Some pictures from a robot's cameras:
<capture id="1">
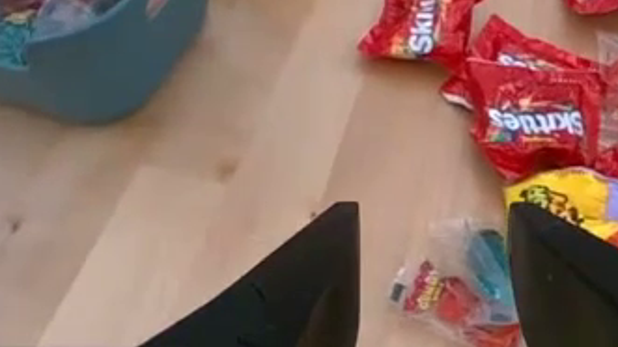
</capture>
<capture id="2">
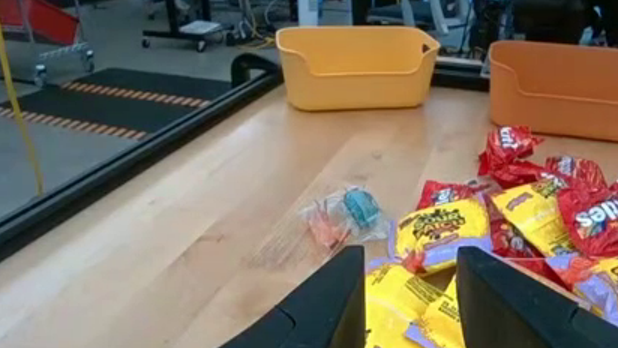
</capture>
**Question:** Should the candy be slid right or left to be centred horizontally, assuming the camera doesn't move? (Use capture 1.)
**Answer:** left

